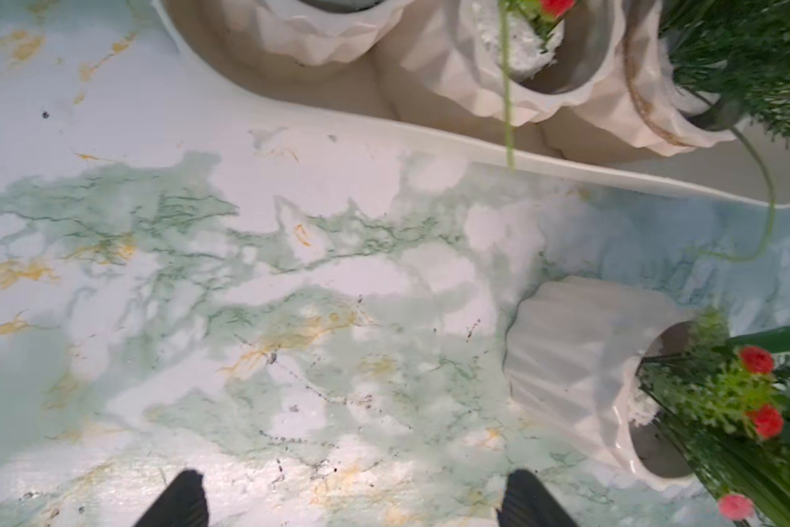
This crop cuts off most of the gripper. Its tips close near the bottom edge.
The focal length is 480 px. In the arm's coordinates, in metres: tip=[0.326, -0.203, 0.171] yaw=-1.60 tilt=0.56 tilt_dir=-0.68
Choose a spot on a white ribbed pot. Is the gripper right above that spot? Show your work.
White ribbed pot: at (434, 54)
Where the gripper would land: (234, 325)
Error right in the image: about 0.074 m
Error up in the image: about 0.115 m
Image right, in the arm's axes = (cos(yaw), sin(yaw)) = (cos(-1.60), sin(-1.60)) = (-0.029, -1.000)
Image up, in the arm's axes = (-sin(yaw), cos(yaw)) = (1.000, -0.029)
Move = error right * image right + error up * image up = 0.074 * (-0.029, -1.000) + 0.115 * (1.000, -0.029) = (0.113, -0.077) m
New position = tip + move = (0.326, -0.203) + (0.113, -0.077) = (0.439, -0.280) m
Length of the move = sqrt(0.113^2 + (-0.077)^2) = 0.137 m
Lined up (within 0.02 m)? 0.137 >= 0.02, so no
